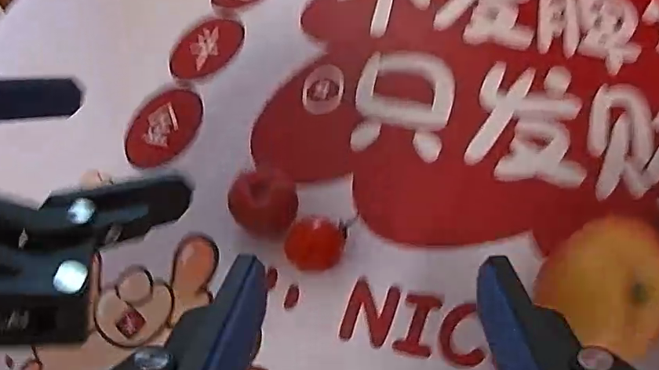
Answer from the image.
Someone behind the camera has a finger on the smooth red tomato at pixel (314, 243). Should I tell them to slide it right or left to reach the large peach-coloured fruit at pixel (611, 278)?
right

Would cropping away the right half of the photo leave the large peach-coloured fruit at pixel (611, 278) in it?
no

